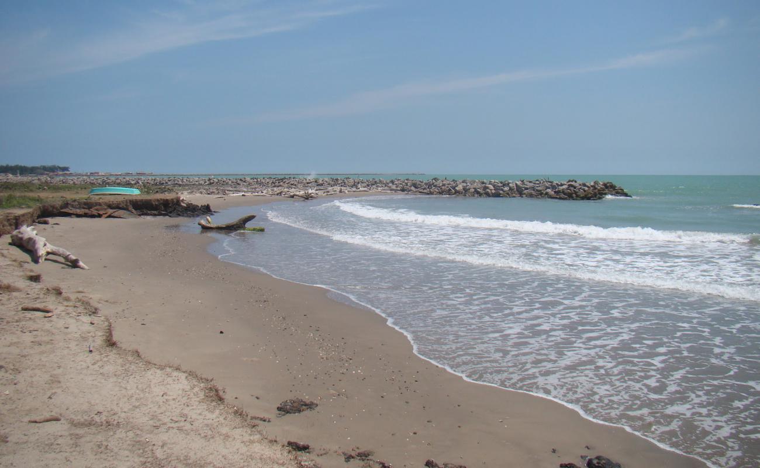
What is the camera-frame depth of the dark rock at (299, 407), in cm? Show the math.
Edge pixels: (276, 408), (318, 404)
Physical size parallel to the image plane ≈ 36.0 cm
Size in the image = √((318 - 276)² + (408 - 404)²) = 42 px
Focal length ≈ 470 px
Distance from the camera = focal length × physical size / size in the image = 470 × 36.0 / 42 = 402.9 cm
